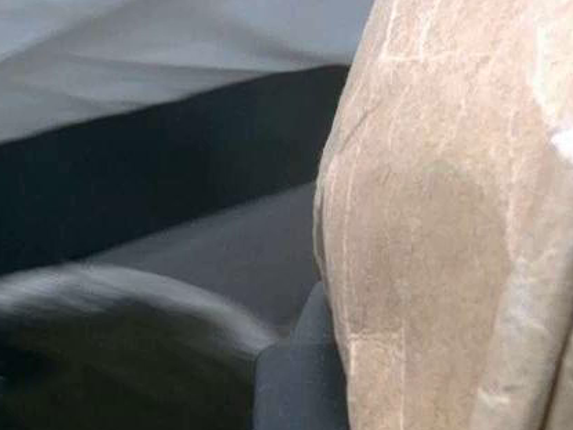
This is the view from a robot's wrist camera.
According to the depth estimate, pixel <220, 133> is 84.4 centimeters from the camera.
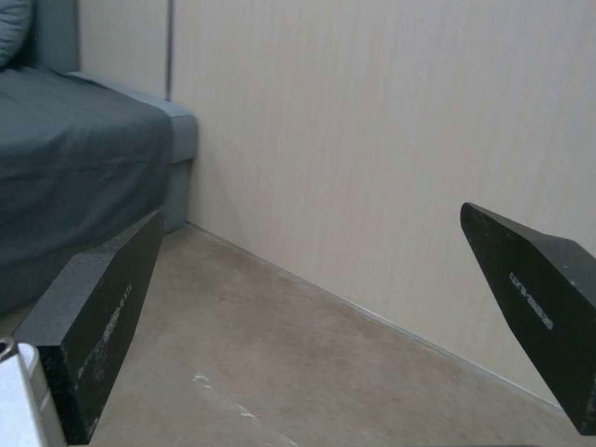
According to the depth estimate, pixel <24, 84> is 90.7 centimeters from the camera.
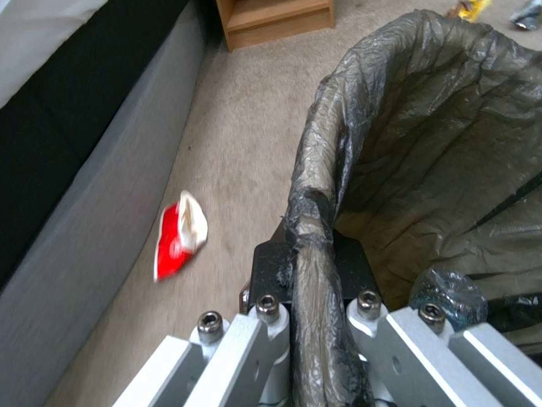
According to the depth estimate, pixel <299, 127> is 76.3 centimeters from the camera.
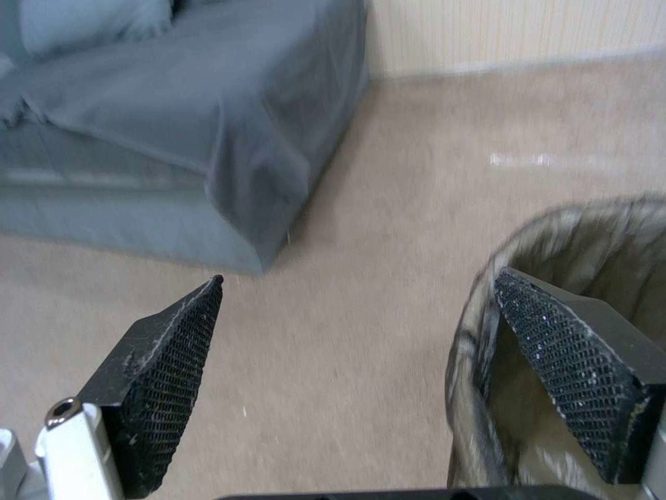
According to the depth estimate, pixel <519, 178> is 72.4 centimeters from the camera.
